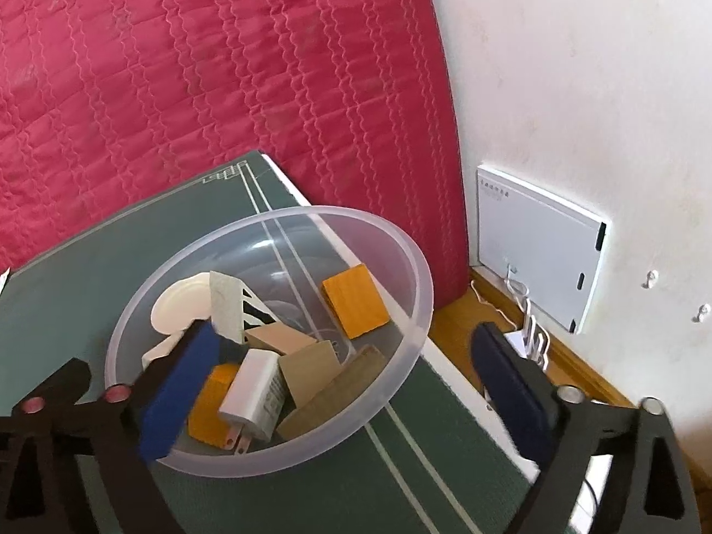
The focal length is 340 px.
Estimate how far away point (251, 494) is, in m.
0.12
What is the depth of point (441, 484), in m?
0.11
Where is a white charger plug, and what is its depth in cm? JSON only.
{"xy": [254, 389], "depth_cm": 15.0}
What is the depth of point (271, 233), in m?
0.30
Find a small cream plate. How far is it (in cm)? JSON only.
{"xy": [178, 304], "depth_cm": 23.2}
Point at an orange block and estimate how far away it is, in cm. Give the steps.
Position in the image: (355, 304)
Opposite edges: (342, 272), (368, 332)
Size in pixels = √((368 − 342)² + (332 − 272)²) = 65 px
Actual size ≈ 4.1 cm
Distance from the camera = focal length × actual size / size in pixels = 340 × 4.1 / 65 = 21.4 cm
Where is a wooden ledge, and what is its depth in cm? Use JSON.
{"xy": [576, 367], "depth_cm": 68.7}
